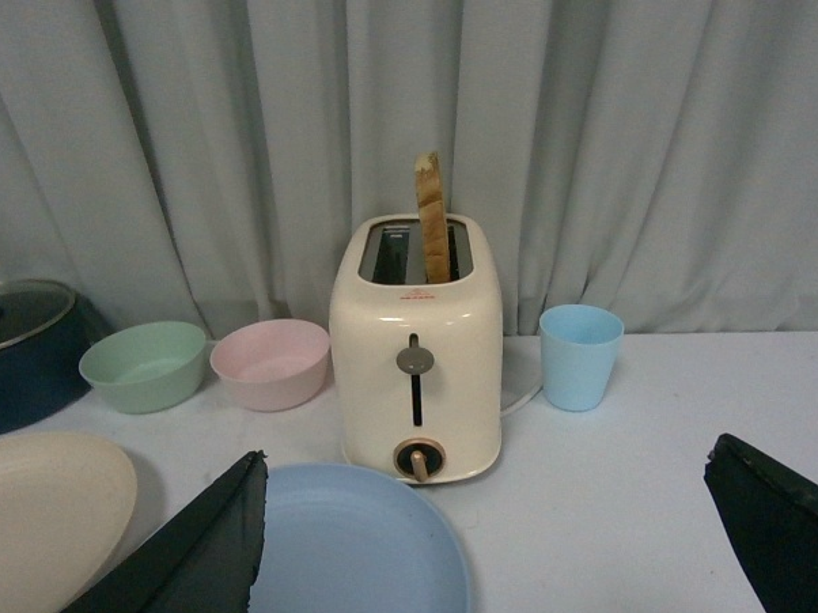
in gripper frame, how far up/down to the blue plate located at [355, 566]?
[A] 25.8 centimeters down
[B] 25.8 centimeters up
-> [A] 25.8 centimeters down
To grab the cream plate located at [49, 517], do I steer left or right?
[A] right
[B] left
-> [B] left
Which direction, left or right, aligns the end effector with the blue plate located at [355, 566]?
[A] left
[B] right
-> [A] left
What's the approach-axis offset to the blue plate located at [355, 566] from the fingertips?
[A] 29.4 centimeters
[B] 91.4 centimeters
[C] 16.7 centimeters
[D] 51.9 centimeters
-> [C] 16.7 centimeters
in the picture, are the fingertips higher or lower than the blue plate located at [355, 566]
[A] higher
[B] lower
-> [A] higher
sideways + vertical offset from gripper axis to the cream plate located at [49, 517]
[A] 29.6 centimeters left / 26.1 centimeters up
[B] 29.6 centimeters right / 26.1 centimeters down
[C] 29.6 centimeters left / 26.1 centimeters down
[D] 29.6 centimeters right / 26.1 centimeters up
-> [C] 29.6 centimeters left / 26.1 centimeters down
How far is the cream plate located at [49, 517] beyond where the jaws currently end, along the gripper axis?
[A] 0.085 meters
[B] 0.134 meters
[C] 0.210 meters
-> [C] 0.210 meters
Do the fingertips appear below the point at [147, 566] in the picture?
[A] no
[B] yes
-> [A] no
